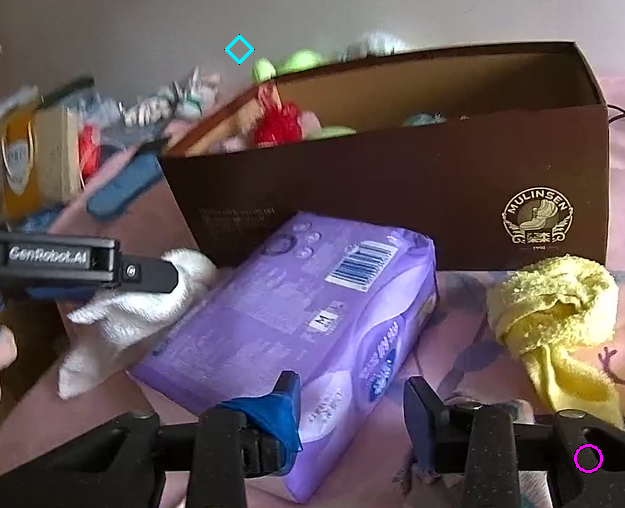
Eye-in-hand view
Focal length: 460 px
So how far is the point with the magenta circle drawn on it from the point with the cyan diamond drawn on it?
I get 926 millimetres.

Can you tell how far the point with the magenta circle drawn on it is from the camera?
Maybe 63 millimetres.

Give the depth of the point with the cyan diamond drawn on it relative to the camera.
Roughly 857 millimetres from the viewpoint.

